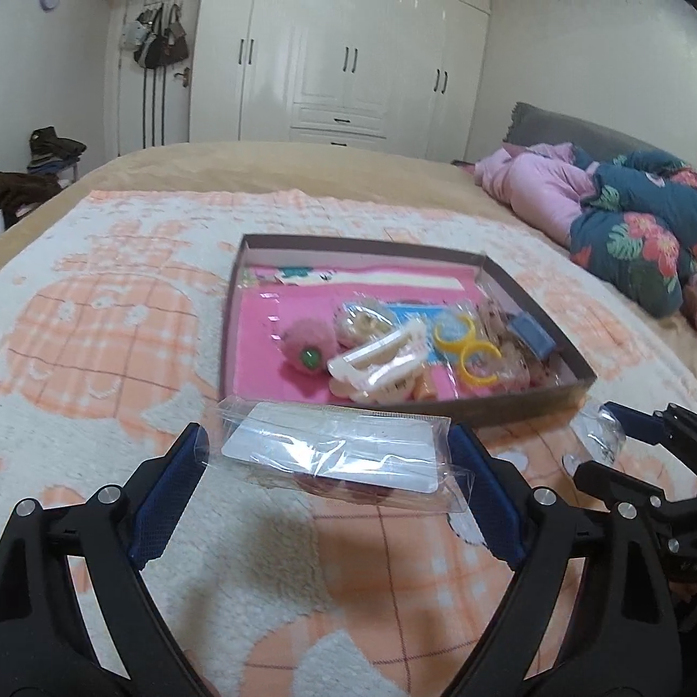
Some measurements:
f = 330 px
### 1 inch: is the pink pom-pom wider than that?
yes

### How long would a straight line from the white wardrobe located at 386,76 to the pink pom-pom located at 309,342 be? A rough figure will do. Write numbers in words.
one hundred nine inches

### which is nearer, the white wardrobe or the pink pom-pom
the pink pom-pom

